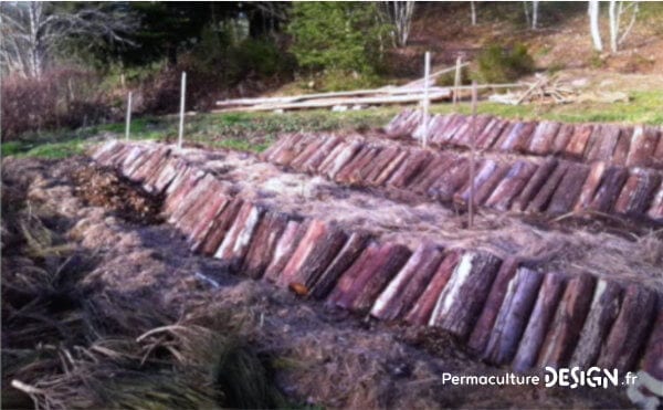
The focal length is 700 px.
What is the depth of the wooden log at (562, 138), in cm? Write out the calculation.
Opposite edges: (569, 123), (555, 154)
True size ≈ 38.8 cm
Size in pixels = √((569 - 555)² + (154 - 123)²) = 34 px
Distance from the camera = focal length · true size / size in pixels = 700 · 38.8 / 34 = 798.8 cm
